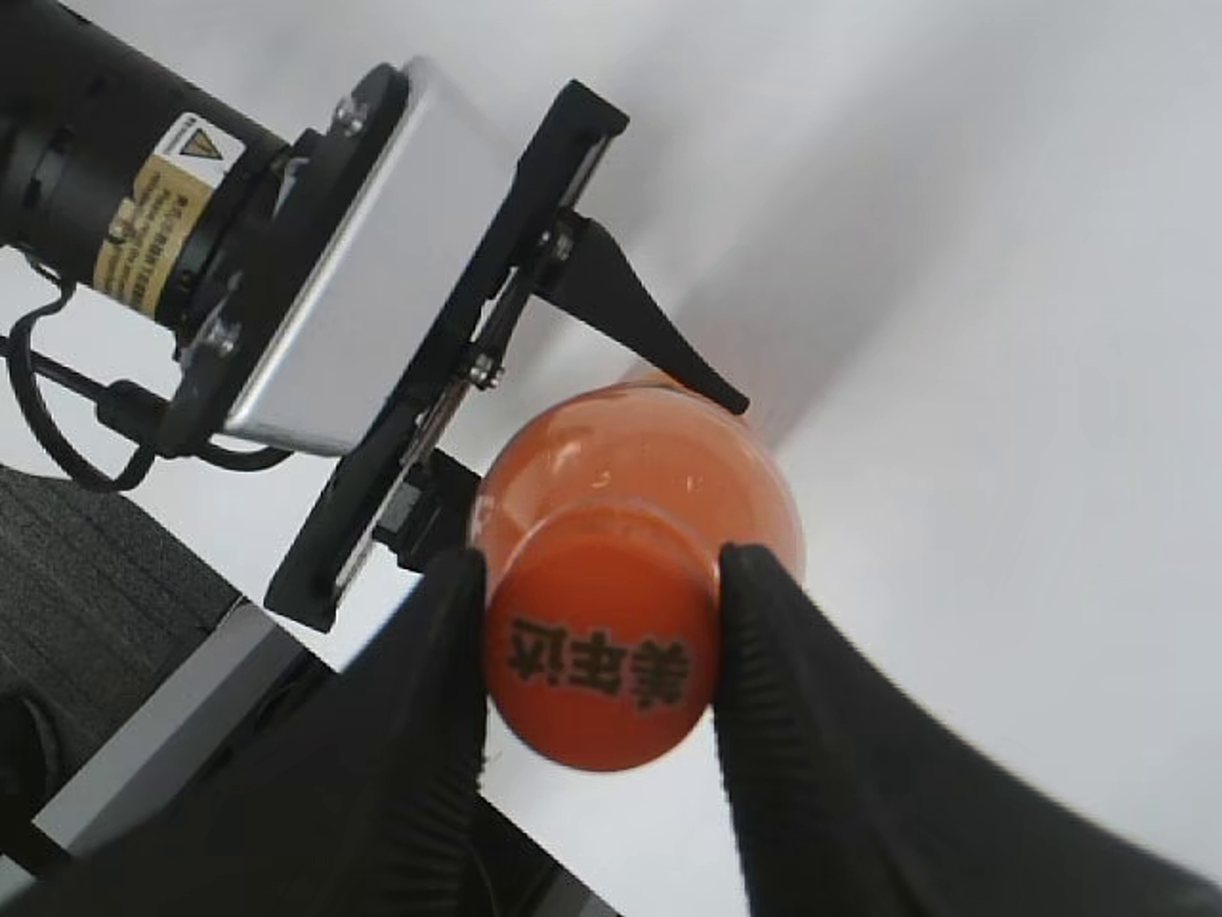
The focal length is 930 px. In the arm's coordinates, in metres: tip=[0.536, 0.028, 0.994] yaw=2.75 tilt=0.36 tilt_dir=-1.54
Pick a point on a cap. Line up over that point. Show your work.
Cap: pixel (602, 660)
Spot straight below the gripper: (606, 619)
Gap right in the picture: about 0.001 m
Gap up in the picture: about 0.000 m
Picture right, in the arm's axes = (cos(yaw), sin(yaw)) = (cos(2.75), sin(2.75)) = (-0.924, 0.382)
Picture up, in the arm's axes = (-sin(yaw), cos(yaw)) = (-0.382, -0.924)
Move = gap right * picture right + gap up * picture up = 0.001 * (-0.924, 0.382) + 0.000 * (-0.382, -0.924) = (-0.001, 0.000) m
New position = tip + move = (0.536, 0.028) + (-0.001, 0.000) = (0.535, 0.028) m
Length of the move = sqrt((-0.001)^2 + 0.000^2) = 0.001 m
Lined up before the move (within 0.02 m)? 0.001 < 0.02, so yes
